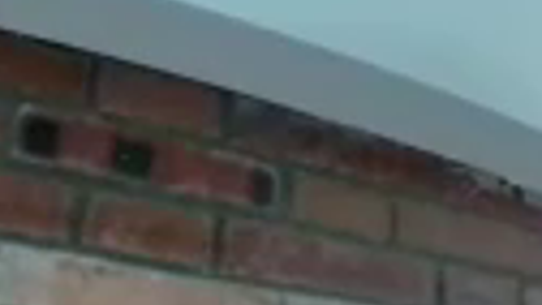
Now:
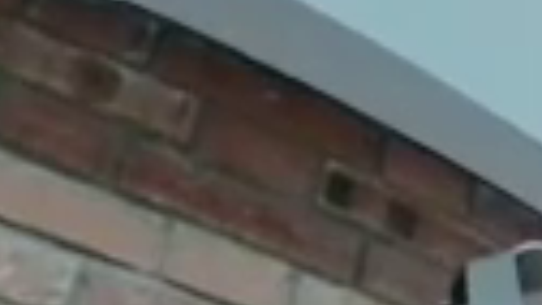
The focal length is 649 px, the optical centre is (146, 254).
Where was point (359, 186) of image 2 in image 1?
[67, 128]
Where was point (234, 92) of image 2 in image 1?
out of view
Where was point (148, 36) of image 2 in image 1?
out of view
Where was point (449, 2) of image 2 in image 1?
out of view
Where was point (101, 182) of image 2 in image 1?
out of view
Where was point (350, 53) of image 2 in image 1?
out of view
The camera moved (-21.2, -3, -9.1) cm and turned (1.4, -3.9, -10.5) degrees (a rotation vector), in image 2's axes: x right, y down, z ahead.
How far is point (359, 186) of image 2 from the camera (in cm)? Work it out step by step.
Same point in image 1: (67, 128)
Lens distortion: too large to triangulate
Depth: about 60.1 cm
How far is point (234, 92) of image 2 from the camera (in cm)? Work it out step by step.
Same point in image 1: out of view, so can't triangulate
Depth: about 57.7 cm
